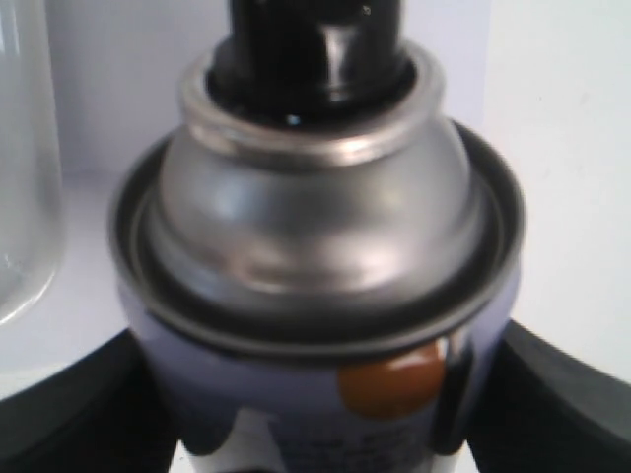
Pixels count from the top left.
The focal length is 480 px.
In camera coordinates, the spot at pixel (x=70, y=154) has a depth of 6 inches.
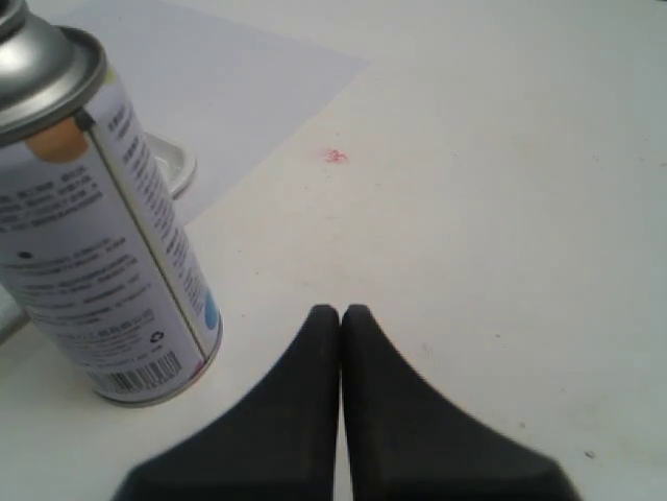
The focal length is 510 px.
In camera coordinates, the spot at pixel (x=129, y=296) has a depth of 7 inches.
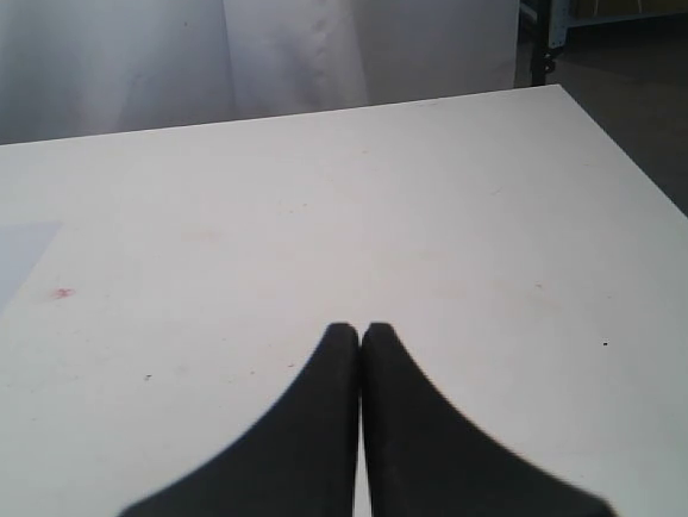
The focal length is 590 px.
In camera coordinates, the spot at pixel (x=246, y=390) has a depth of 14 inches.
